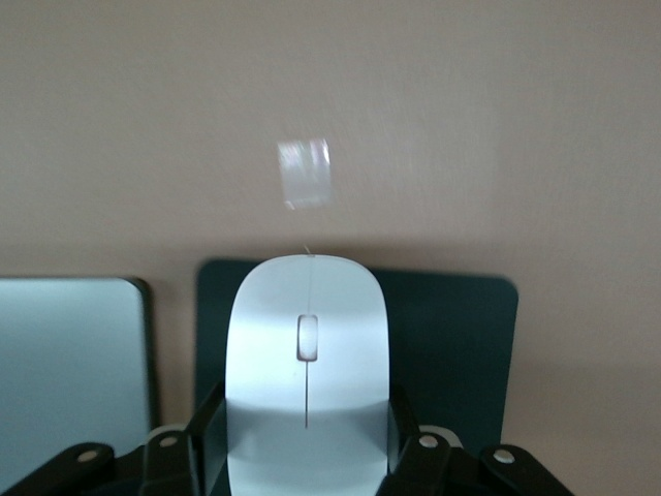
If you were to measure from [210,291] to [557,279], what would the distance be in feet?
0.57

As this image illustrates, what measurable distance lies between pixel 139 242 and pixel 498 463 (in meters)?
0.18

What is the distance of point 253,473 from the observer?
0.14 metres

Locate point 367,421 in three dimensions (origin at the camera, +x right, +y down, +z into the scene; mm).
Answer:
(12, 58, 138)

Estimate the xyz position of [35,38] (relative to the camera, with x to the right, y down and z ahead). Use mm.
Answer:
(-145, -104, 194)

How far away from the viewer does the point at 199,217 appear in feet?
0.66

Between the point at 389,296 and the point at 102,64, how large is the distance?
182mm

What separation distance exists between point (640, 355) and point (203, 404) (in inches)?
8.34

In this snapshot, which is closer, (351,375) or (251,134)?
(351,375)

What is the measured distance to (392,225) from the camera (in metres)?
0.20

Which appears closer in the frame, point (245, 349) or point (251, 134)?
point (245, 349)

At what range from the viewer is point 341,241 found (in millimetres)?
200

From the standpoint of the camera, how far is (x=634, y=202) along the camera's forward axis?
19.4 cm

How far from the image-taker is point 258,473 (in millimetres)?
135

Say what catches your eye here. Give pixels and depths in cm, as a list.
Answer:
- white mouse [308, 362]: 13.8 cm

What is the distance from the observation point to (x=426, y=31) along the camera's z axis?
188 mm

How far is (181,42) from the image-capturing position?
0.19 meters
